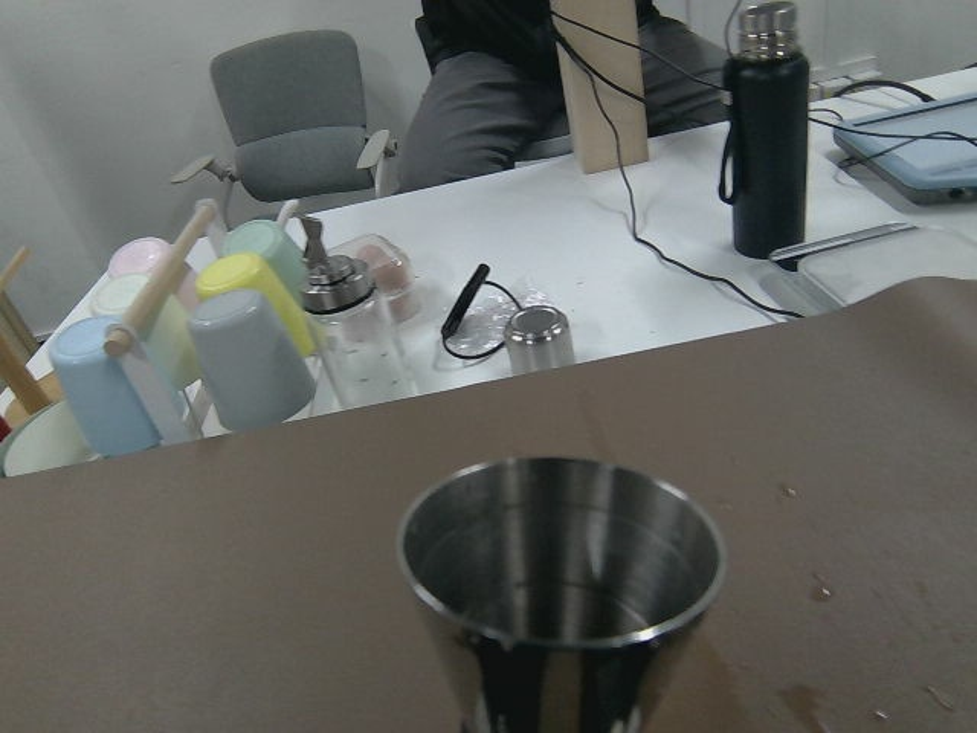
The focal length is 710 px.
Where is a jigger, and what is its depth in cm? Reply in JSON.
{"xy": [565, 576], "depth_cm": 21.9}
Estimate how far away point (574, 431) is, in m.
0.40
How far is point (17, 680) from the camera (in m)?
0.33
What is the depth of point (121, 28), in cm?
190.6
